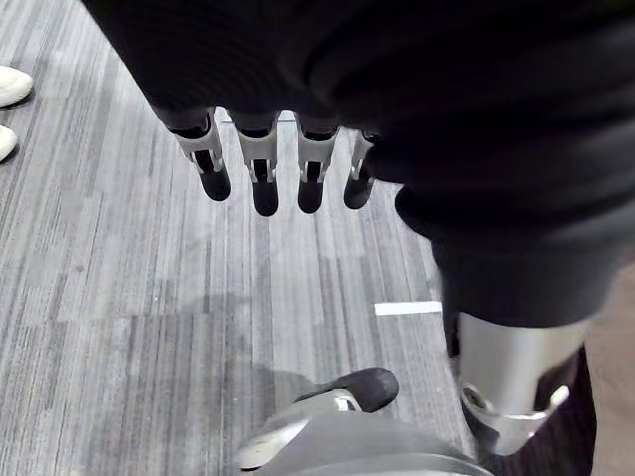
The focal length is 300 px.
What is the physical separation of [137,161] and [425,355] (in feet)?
2.617

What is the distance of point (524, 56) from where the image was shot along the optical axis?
0.188 ft

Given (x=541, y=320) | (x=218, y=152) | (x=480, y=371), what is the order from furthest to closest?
(x=218, y=152) > (x=480, y=371) > (x=541, y=320)

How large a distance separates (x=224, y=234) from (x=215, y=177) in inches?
21.68

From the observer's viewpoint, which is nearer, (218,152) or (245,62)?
(245,62)

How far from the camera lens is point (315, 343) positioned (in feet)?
1.989

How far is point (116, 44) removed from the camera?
0.233ft

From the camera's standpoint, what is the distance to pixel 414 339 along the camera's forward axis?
0.589 m

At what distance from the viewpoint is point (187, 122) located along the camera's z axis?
0.111 m

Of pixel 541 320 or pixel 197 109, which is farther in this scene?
pixel 197 109

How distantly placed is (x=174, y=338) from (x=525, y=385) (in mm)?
646

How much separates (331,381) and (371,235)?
12.56 inches

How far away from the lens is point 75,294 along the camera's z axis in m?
0.631

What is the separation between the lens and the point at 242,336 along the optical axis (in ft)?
1.996

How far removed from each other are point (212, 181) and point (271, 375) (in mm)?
514

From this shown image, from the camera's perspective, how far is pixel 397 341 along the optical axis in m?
0.589

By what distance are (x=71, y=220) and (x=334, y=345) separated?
2.121 ft

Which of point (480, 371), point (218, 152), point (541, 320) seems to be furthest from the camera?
point (218, 152)

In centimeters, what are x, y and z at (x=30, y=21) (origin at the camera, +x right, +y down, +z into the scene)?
(-87.6, -66.1, 94.4)

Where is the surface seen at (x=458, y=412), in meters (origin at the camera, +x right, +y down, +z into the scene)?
(0.263, 0.326, 0.549)

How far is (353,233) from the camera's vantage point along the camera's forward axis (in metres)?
0.690

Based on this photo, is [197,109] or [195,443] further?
[195,443]

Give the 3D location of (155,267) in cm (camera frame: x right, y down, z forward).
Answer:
(-34.7, 6.4, 65.9)
